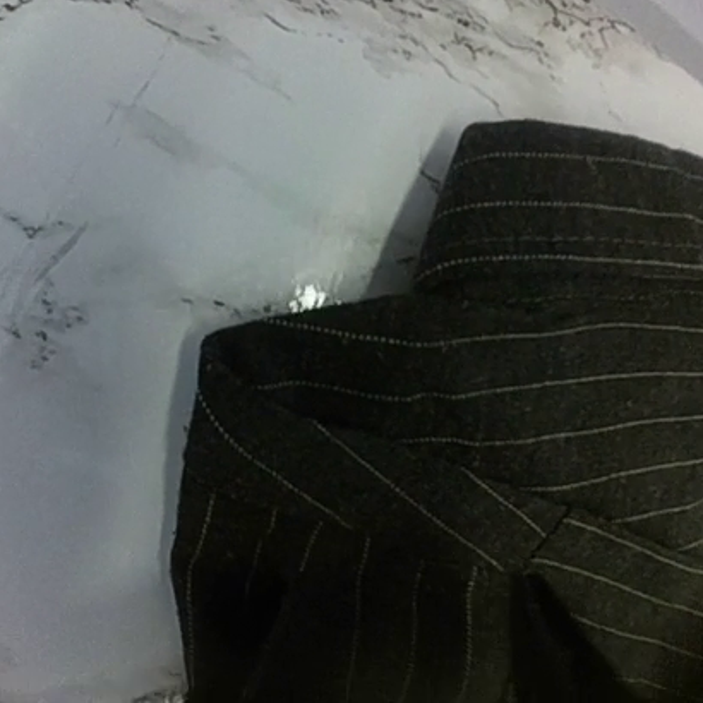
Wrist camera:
Question: left or right for the fabric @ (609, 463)
Answer: right

Question: The fabric — how far ahead of the fingertips along the approach axis? Give it in centimetres. Roughly is fine. Just the number.
Answer: 2

